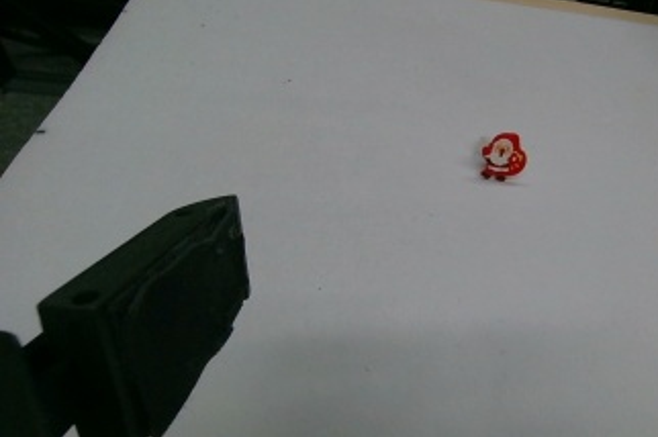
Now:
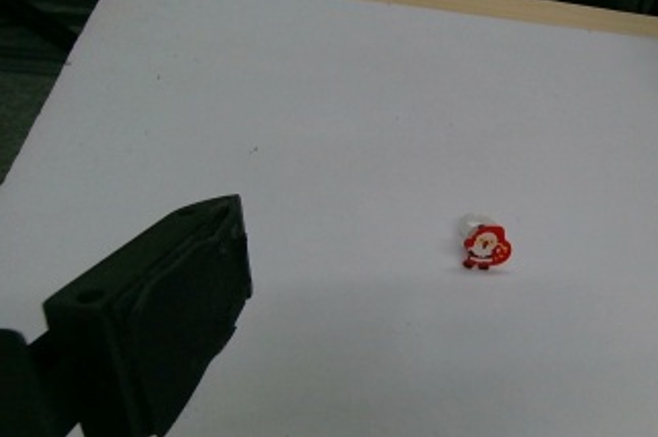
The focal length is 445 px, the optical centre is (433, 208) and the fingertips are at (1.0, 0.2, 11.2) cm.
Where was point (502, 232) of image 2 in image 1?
[517, 140]
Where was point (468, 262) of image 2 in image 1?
[486, 172]
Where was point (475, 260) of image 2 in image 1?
[492, 169]
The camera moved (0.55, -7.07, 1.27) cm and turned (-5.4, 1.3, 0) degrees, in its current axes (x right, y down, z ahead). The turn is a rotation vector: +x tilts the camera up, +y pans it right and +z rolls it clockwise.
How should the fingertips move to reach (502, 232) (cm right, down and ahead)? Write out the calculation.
Same point in image 1: (517, 140)
Lens distortion: small
Corrected for the turn = (517, 140) rotated by (5.4, -1.3, 0) degrees = (508, 97)
Disparity in y = 97 - 232 = -135 px
Pixels from centre = 97 - 208 = -111 px
Depth = (focal length * move down - pixels from centre * move ahead) / disparity = (445 * (-7.07) - (-111) * 1.27) / (-135) = (-3146.15 - (-140.97)) / (-135) = -3005.18 / (-135) = 22.3 cm
Right of the camera = (x - centre x) * depth / focal length = (502 - 433) * 22.3 / 445 = 3.5 cm
Down from the camera = (y - centre y) * depth / focal length = (232 - 208) * 22.3 / 445 = 1.2 cm
Offset = (right, down, depth) - fingertips = (3.5, 1.2, 22.3) - (1.0, 0.2, 11.2) = (2.5, 1.0, 11.1) cm
Between the fingers? no
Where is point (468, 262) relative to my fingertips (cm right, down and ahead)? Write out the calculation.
Same point in image 1: (486, 172)
Lens distortion: small
Corrected for the turn = (486, 172) rotated by (5.4, -1.3, 0) degrees = (476, 129)
Disparity in y = 129 - 262 = -133 px
Pixels from centre = 129 - 208 = -79 px
Depth = (focal length * move down - pixels from centre * move ahead) / disparity = (445 * (-7.07) - (-79) * 1.27) / (-133) = (-3146.15 - (-100.33)) / (-133) = -3045.82 / (-133) = 22.9 cm
Right of the camera = (x - centre x) * depth / focal length = (468 - 433) * 22.9 / 445 = 1.8 cm
Down from the camera = (y - centre y) * depth / focal length = (262 - 208) * 22.9 / 445 = 2.8 cm
Offset = (right, down, depth) - fingertips = (1.8, 2.8, 22.9) - (1.0, 0.2, 11.2) = (0.8, 2.6, 11.7) cm
Between the fingers? no
